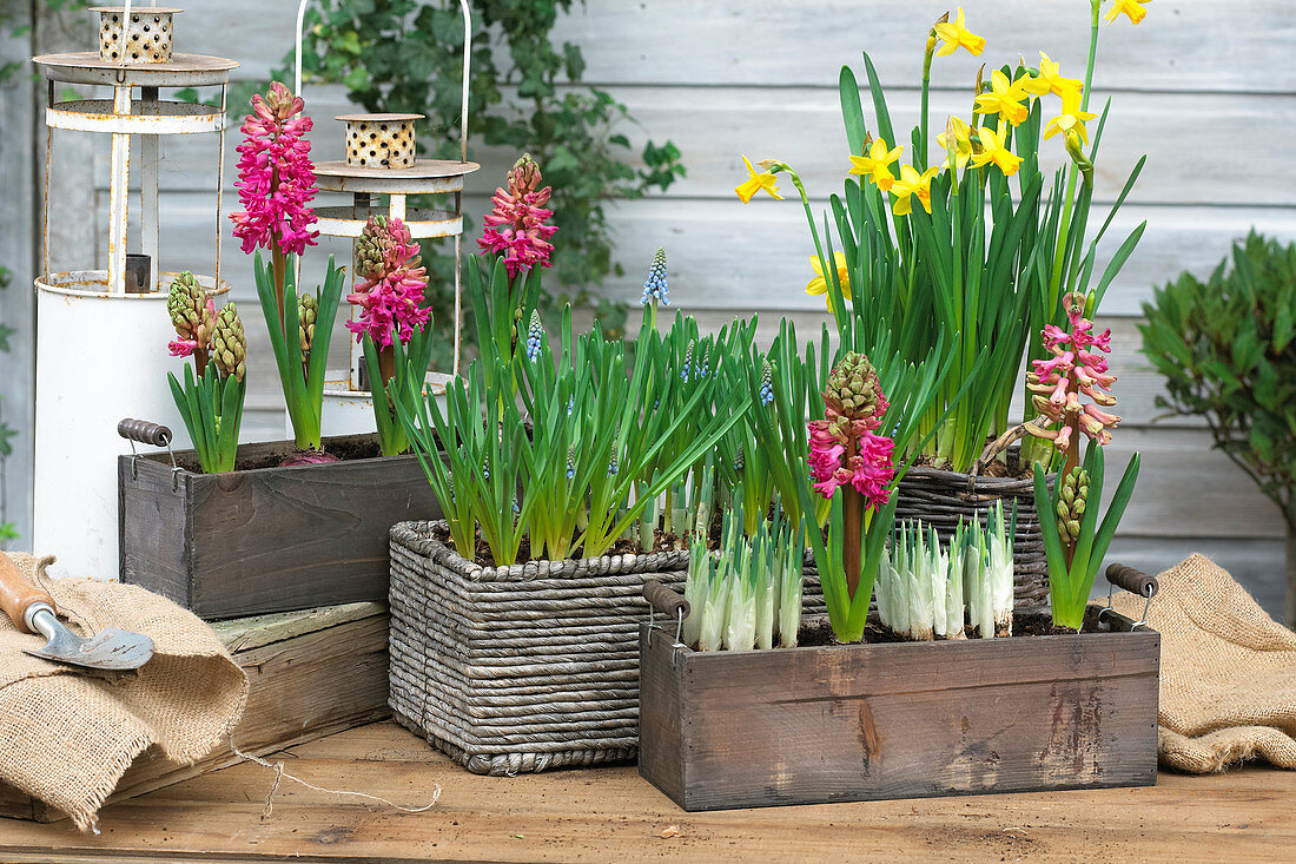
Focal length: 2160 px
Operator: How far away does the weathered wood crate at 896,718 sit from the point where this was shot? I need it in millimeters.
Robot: 1490
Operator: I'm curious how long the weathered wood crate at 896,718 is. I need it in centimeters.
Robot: 35.8
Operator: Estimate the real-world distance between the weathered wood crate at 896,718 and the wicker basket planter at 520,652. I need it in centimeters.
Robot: 27.1
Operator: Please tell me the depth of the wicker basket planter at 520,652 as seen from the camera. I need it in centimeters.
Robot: 154.6
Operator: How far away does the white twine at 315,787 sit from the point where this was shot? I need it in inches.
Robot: 60.0
